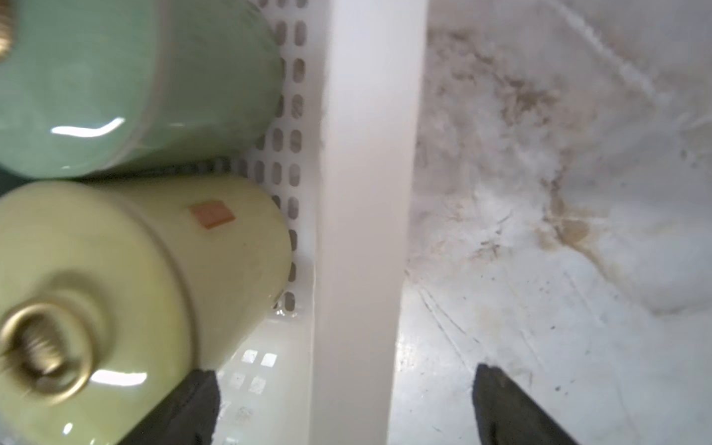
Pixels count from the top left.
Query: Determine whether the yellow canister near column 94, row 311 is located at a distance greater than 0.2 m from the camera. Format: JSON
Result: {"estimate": false}
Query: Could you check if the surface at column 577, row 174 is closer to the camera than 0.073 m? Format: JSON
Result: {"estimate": false}
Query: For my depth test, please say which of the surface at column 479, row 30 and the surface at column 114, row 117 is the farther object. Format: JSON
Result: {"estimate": "surface at column 479, row 30"}
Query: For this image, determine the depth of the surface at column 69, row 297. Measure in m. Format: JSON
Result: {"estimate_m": 0.082}
